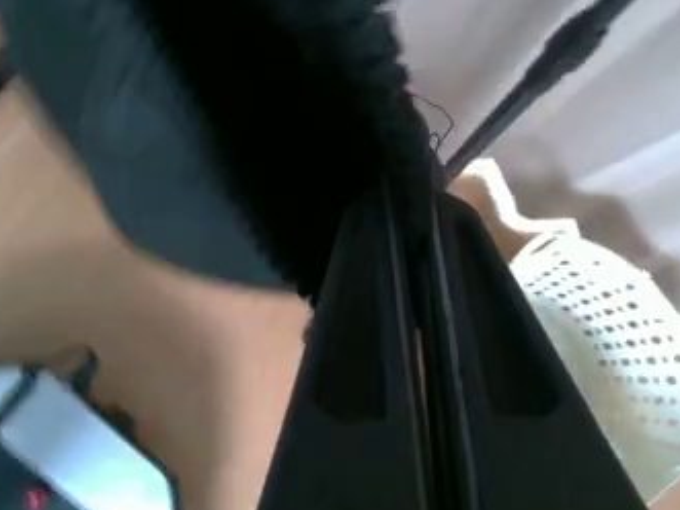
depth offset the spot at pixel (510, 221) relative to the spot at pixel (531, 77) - 82.1 cm.
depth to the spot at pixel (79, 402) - 94.9 cm.
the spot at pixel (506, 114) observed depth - 62.6 cm.
